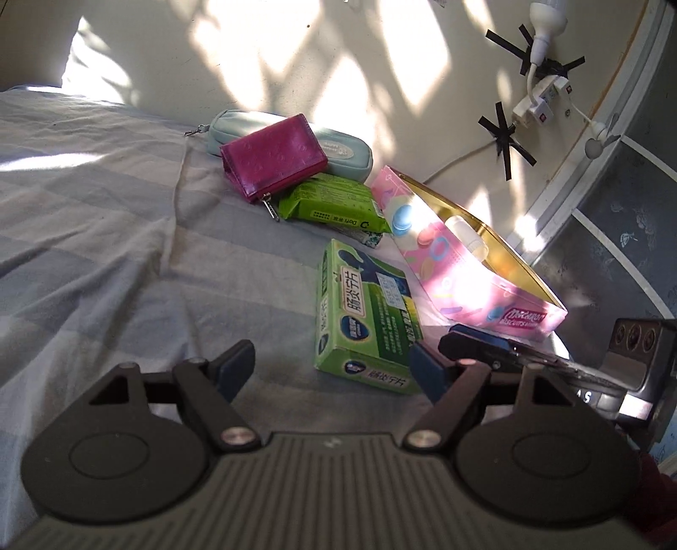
which of the spot at pixel (x=167, y=125) and the spot at pixel (x=116, y=185) does the camera see from farther away
=> the spot at pixel (x=167, y=125)
How far is the spot at pixel (x=377, y=158) from me, looking through this camera?
=> about 0.556 meters
The spot at pixel (x=272, y=12) or the spot at pixel (x=452, y=403): which one is farther away from the camera?
=> the spot at pixel (x=272, y=12)
Length of the straight line joining the spot at pixel (x=377, y=158) and the spot at pixel (x=281, y=80)?
=> about 0.228 meters
the camera and the spot at pixel (x=566, y=140) more than 1.4 meters apart?
=> no
Tell me how far into the scene the spot at pixel (x=281, y=80) sits, measured from the camera.
=> about 0.423 meters
Find the distance between the spot at pixel (x=452, y=403) and the spot at pixel (x=167, y=125).
=> about 0.465 meters
